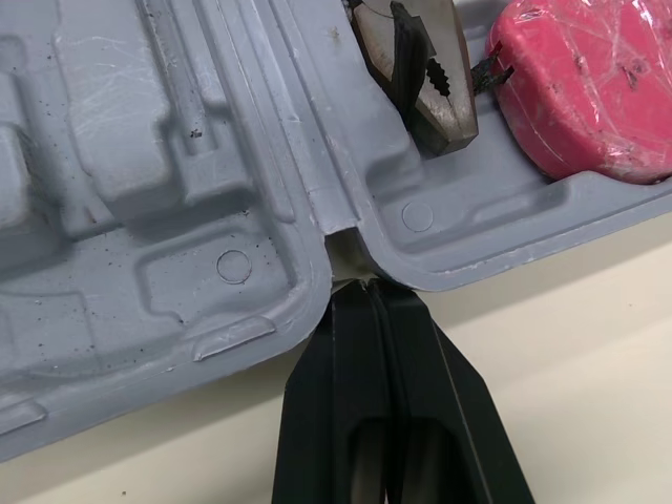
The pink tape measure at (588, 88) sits 9.8 cm from the camera.
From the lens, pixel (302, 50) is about 9.6 cm away.
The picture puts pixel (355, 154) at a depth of 9.3 cm.
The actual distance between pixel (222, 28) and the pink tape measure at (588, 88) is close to 8.6 cm.
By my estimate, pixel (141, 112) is 8.9 cm from the camera.
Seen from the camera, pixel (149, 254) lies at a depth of 9.0 cm.
